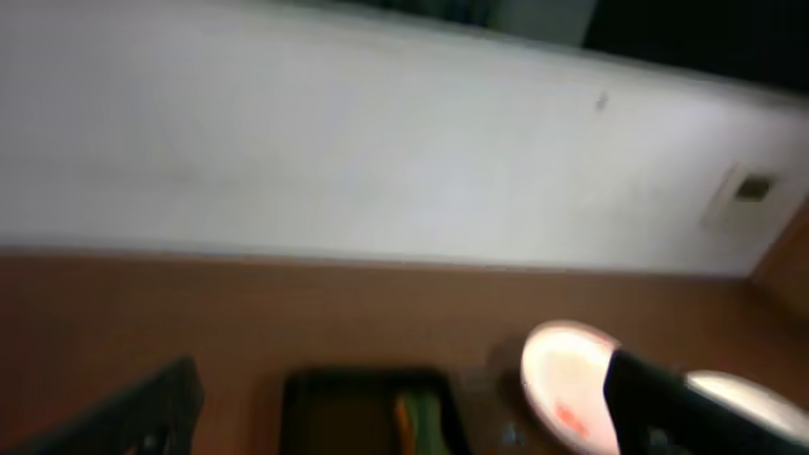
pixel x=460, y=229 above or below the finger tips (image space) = above
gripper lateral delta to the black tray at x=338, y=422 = left by 7.5 cm
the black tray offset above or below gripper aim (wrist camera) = down by 31.7 cm
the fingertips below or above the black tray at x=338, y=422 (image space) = above
